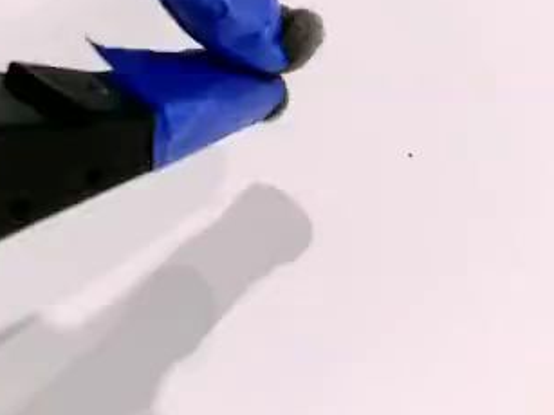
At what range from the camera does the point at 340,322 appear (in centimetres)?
12.8

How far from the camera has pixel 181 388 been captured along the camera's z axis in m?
0.129

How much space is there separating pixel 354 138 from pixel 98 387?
67 millimetres

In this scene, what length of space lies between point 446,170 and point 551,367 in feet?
0.147

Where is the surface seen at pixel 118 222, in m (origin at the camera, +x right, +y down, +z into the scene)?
(-0.031, 0.003, 0.159)

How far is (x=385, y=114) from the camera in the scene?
0.514 ft

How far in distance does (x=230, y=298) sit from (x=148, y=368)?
0.67 inches

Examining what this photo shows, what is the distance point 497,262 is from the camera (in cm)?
12.7

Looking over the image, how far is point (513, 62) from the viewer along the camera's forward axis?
0.156 metres

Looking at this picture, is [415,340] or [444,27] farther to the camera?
[444,27]

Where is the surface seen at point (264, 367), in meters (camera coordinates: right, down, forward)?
(-0.002, 0.027, 0.128)

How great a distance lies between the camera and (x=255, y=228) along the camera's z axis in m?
0.147

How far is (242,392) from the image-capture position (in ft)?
0.412

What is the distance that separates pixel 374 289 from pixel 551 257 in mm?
29

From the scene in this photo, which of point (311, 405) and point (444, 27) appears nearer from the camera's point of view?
point (311, 405)

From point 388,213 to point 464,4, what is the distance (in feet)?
0.216

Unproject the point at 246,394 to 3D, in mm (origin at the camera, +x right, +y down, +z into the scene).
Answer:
(-4, 31, 125)

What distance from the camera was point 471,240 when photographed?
13.1cm

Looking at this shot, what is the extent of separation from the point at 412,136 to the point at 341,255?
3.2 cm

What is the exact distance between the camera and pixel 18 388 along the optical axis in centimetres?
13.9
